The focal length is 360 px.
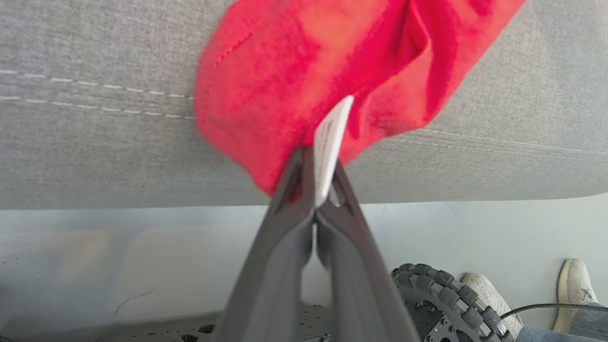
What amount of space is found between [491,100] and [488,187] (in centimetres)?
8.4

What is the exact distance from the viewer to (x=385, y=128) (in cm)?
12.4

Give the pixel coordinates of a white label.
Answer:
[331, 138]

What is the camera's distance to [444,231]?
63.3cm

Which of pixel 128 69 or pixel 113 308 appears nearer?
pixel 128 69

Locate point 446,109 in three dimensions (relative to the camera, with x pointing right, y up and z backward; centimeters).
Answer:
(7.2, 3.1, -18.0)

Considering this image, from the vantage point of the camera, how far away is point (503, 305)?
664 mm

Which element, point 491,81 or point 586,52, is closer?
point 491,81

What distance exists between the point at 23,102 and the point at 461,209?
2.231 feet

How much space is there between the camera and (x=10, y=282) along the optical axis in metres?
0.317

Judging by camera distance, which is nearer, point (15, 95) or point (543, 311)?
point (15, 95)

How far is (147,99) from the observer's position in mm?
109

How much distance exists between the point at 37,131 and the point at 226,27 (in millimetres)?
64

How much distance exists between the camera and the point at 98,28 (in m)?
0.096

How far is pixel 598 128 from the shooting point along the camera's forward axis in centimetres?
28.8

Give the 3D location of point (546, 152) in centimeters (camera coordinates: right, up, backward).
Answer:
(17.4, 1.4, -25.6)

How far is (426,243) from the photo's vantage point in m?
0.606
